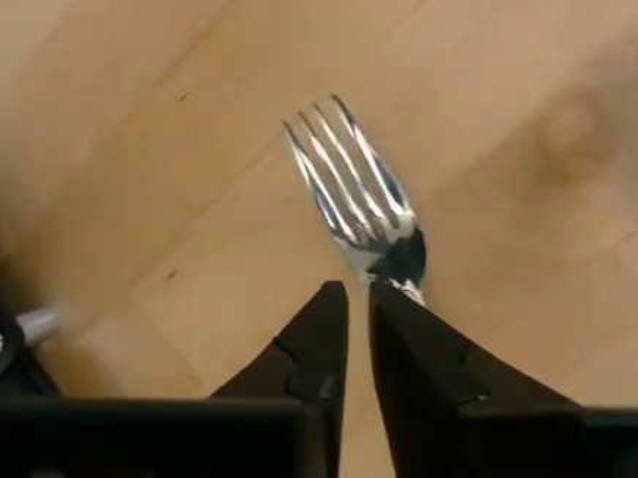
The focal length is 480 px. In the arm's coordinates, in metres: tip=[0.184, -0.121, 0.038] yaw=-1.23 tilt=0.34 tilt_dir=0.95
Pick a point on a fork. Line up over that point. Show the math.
Fork: pixel (355, 203)
Going straight down, the gripper lands at: (364, 250)
Error right in the picture ≈ -0.004 m
Error up in the picture ≈ 0.018 m
Picture right, in the arm's axes = (cos(yaw), sin(yaw)) = (cos(-1.23), sin(-1.23)) = (0.334, -0.942)
Picture up, in the arm's axes = (-sin(yaw), cos(yaw)) = (0.942, 0.334)
Move = error right × picture right + error up × picture up = -0.004 × (0.334, -0.942) + 0.018 × (0.942, 0.334) = (0.016, 0.010) m
New position = tip + move = (0.184, -0.121) + (0.016, 0.010) = (0.200, -0.111) m
Distance to move = √(0.016² + 0.010²) = 0.019 m
Lined up before the move (within 0.02 m)? 0.019 < 0.02, so yes
